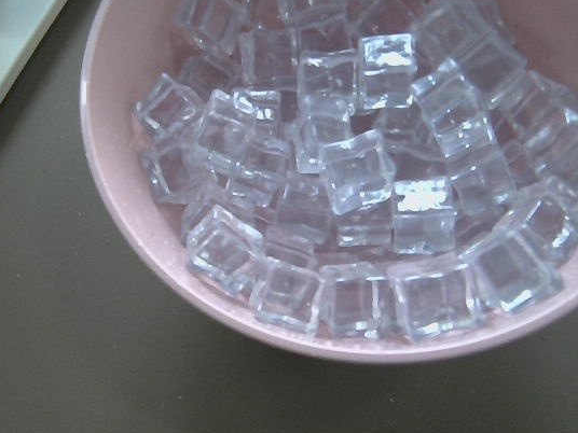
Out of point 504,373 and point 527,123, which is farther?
point 504,373

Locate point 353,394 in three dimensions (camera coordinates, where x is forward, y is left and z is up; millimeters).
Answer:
(222, -28, -79)

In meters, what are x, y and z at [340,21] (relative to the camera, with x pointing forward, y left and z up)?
(0.212, -0.021, 0.082)

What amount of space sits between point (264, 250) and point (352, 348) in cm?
6.4

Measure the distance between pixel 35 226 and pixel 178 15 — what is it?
122mm

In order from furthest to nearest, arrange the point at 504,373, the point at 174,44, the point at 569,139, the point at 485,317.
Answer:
1. the point at 504,373
2. the point at 174,44
3. the point at 569,139
4. the point at 485,317

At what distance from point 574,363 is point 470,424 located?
0.05 m

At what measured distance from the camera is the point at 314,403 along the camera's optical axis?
0.22 metres

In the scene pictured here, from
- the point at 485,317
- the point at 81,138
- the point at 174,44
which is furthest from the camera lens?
the point at 81,138

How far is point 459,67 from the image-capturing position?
0.21 meters

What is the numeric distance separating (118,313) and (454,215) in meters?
0.15

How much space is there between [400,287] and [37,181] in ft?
0.60

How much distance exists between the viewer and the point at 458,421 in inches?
8.67

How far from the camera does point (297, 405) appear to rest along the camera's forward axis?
0.22 m

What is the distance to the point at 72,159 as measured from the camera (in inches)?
9.64

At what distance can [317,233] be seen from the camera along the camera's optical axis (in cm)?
19.9

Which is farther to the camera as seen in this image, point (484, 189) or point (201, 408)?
point (201, 408)

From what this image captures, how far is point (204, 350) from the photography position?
0.23 metres

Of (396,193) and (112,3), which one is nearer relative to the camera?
(112,3)

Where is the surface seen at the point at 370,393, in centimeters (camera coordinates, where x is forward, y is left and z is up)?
(22.2, -3.6, -7.8)

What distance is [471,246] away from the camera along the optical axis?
0.18m

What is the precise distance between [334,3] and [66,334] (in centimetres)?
18.8

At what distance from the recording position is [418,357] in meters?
0.12
